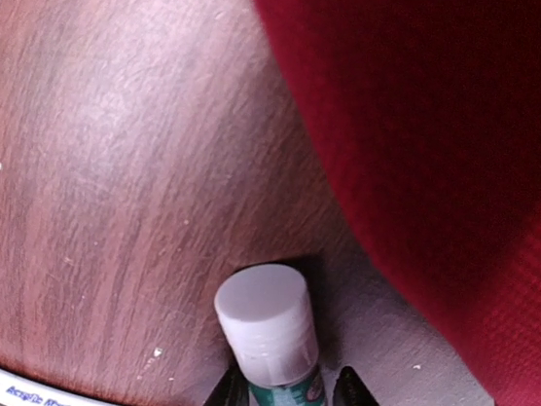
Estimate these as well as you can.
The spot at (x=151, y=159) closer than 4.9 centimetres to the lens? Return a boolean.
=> false
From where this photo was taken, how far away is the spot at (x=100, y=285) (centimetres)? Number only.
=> 7.6
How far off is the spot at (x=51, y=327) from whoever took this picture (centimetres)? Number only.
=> 8.1
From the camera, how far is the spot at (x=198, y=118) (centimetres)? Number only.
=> 6.2
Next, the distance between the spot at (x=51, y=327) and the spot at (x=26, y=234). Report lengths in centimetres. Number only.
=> 3.3
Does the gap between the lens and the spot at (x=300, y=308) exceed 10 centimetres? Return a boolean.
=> false
